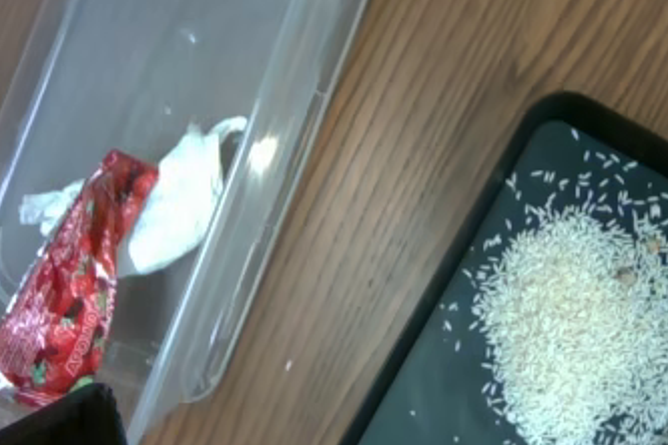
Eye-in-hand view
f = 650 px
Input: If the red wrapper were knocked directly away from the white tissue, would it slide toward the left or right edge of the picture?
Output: left
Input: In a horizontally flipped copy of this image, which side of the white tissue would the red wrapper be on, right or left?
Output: right
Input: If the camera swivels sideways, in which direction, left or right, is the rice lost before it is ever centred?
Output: left
